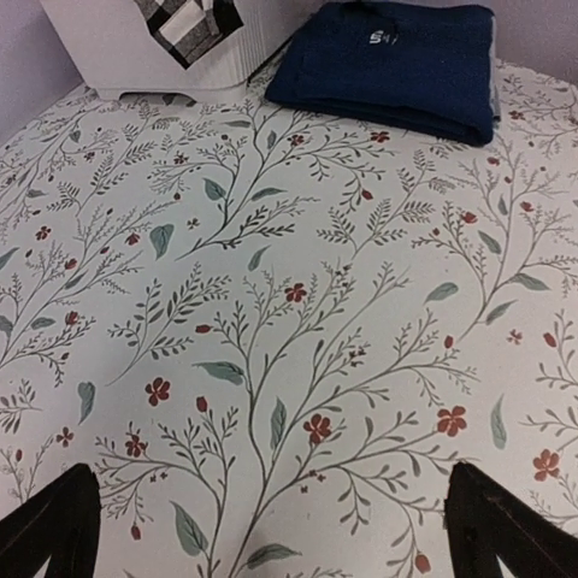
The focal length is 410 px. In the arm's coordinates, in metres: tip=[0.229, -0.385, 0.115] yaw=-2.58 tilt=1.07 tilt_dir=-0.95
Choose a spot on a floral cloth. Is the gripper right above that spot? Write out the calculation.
Floral cloth: at (265, 312)
Going straight down, the gripper lands at: (296, 515)
Error right in the image ≈ -0.016 m
Error up in the image ≈ 0.120 m
Image right, in the arm's axes = (cos(yaw), sin(yaw)) = (cos(-2.58), sin(-2.58)) = (-0.846, -0.533)
Image up, in the arm's axes = (-sin(yaw), cos(yaw)) = (0.533, -0.846)
Move = error right × image right + error up × image up = -0.016 × (-0.846, -0.533) + 0.120 × (0.533, -0.846) = (0.077, -0.093) m
Goal = tip + move = (0.229, -0.385) + (0.077, -0.093) = (0.306, -0.478) m
Distance to move = √(0.077² + (-0.093)²) = 0.121 m
Lined up (within 0.02 m)? 0.121 ≥ 0.02, so no
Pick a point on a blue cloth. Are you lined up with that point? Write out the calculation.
Blue cloth: at (385, 63)
Going straight down, the gripper lands at: (296, 515)
Error right in the image ≈ 0.102 m
Error up in the image ≈ 0.357 m
Image right, in the arm's axes = (cos(yaw), sin(yaw)) = (cos(-2.58), sin(-2.58)) = (-0.846, -0.533)
Image up, in the arm's axes = (-sin(yaw), cos(yaw)) = (0.533, -0.846)
Move = error right × image right + error up × image up = 0.102 × (-0.846, -0.533) + 0.357 × (0.533, -0.846) = (0.104, -0.356) m
Goal = tip + move = (0.229, -0.385) + (0.104, -0.356) = (0.333, -0.741) m
Distance to move = √(0.104² + (-0.356)²) = 0.371 m
Lined up (within 0.02 m)? 0.371 ≥ 0.02, so no
